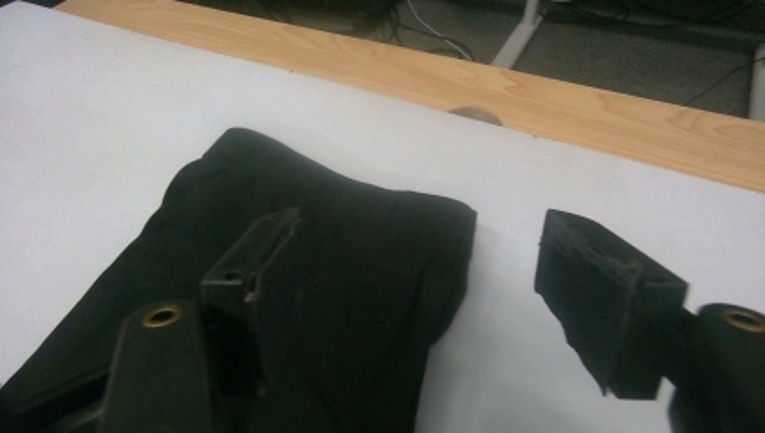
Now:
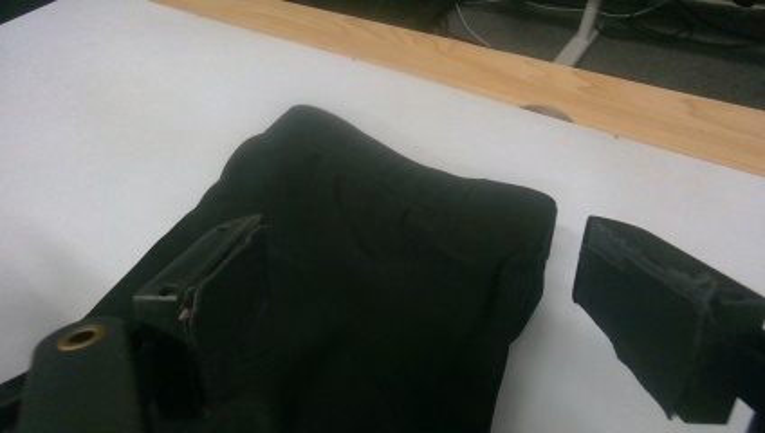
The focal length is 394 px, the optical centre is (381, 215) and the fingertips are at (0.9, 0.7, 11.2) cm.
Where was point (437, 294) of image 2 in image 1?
[368, 303]
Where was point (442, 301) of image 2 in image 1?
[373, 309]
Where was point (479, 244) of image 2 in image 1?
[404, 253]
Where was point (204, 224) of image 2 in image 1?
[147, 254]
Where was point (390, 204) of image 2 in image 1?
[324, 221]
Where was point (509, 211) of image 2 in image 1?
[431, 220]
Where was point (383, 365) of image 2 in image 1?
[322, 372]
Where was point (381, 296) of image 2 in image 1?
[318, 309]
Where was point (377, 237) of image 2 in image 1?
[313, 253]
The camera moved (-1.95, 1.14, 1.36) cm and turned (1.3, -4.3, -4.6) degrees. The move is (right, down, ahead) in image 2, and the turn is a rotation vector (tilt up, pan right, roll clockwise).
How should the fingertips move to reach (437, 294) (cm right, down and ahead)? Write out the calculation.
Match in image 1: (368, 303)
Lens distortion: small
Without the rotation = (368, 303) rotated by (-1.3, 4.3, 4.6) degrees = (390, 312)
Shift in x = 390 - 437 = -47 px
Pixels from centre = 390 - 381 = 9 px
Depth = (focal length * move right - pixels from centre * move ahead) / shift = (394 * (-1.95) - 9 * 1.36) / (-47) = (-768.3 - 12.24) / (-47) = -780.54 / (-47) = 16.6 cm
Right of the camera = (x - centre x) * depth / focal length = (437 - 381) * 16.6 / 394 = 2.4 cm
Down from the camera = (y - centre y) * depth / focal length = (294 - 215) * 16.6 / 394 = 3.3 cm
Offset = (right, down, depth) - fingertips = (2.4, 3.3, 16.6) - (0.9, 0.7, 11.2) = (1.5, 2.6, 5.4) cm
Is that point where the fingertips would close? no
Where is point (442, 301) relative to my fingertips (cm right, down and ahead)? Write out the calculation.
Match in image 1: (373, 309)
Lens distortion: small
Without the rotation = (373, 309) rotated by (-1.3, 4.3, 4.6) degrees = (395, 319)
Shift in x = 395 - 442 = -47 px
Pixels from centre = 395 - 381 = 14 px
Depth = (focal length * move right - pixels from centre * move ahead) / shift = (394 * (-1.95) - 14 * 1.36) / (-47) = (-768.3 - 19.04) / (-47) = -787.34 / (-47) = 16.8 cm
Right of the camera = (x - centre x) * depth / focal length = (442 - 381) * 16.8 / 394 = 2.6 cm
Down from the camera = (y - centre y) * depth / focal length = (301 - 215) * 16.8 / 394 = 3.7 cm
Offset = (right, down, depth) - fingertips = (2.6, 3.7, 16.8) - (0.9, 0.7, 11.2) = (1.7, 3.0, 5.6) cm
Is that point where the fingertips would close? no
